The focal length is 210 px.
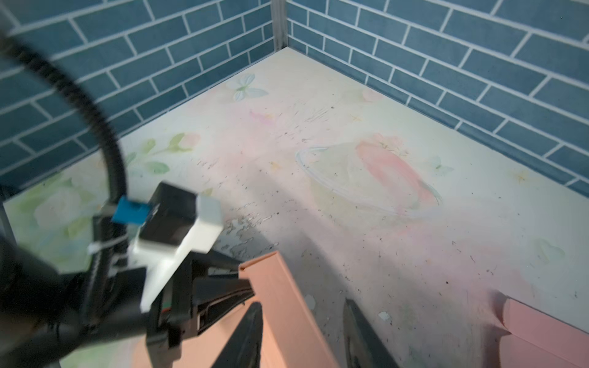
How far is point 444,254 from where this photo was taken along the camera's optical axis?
321 millimetres

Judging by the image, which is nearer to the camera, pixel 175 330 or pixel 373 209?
pixel 175 330

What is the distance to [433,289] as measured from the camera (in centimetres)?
29.4

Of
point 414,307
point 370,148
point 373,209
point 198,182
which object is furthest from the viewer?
point 370,148

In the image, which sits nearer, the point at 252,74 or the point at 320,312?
the point at 320,312

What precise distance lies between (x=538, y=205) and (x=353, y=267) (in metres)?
0.358

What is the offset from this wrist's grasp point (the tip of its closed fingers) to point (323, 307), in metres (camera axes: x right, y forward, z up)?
(0.033, 0.187, -0.095)

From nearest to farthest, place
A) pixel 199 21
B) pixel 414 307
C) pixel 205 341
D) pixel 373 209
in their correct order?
pixel 205 341, pixel 414 307, pixel 373 209, pixel 199 21

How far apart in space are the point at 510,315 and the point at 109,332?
44.5 centimetres

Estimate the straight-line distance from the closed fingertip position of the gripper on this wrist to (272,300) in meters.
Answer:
0.102

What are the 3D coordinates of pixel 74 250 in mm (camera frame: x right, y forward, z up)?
(-344, 317, -83)

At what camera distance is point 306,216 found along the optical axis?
0.350 m

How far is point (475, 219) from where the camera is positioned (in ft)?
1.153

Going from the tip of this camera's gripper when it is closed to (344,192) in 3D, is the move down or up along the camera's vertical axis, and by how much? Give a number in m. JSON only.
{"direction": "up", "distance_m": 0.050}

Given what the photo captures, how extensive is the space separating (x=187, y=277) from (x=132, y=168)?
0.329 meters

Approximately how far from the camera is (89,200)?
1.190 ft

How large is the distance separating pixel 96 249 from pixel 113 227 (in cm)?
1.4

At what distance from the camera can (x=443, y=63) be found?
0.432 metres

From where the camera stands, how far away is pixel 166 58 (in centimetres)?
47.9

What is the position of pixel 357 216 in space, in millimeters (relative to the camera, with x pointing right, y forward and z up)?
(97, 352, -39)

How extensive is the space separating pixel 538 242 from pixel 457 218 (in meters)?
0.123

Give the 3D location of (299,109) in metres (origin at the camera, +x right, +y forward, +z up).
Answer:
(0.000, 0.493, 0.183)

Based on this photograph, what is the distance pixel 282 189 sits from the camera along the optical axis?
37.8cm

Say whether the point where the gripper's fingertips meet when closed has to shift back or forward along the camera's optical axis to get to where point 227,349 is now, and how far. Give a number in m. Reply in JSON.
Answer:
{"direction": "back", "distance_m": 0.027}

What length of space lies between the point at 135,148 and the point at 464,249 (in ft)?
2.050

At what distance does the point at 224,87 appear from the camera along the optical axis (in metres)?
0.534
